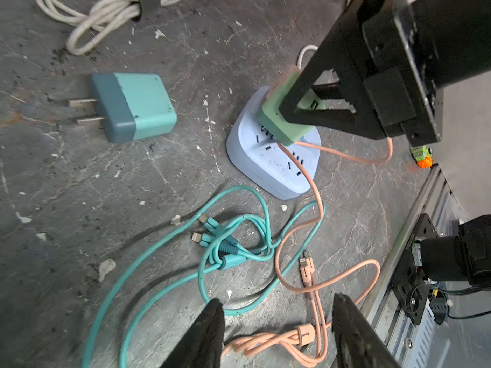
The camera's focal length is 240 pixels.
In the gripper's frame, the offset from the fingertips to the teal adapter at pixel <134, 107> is 10 cm to the left, 6 cm up and 11 cm forward.
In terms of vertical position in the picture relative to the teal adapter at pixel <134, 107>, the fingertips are further down.
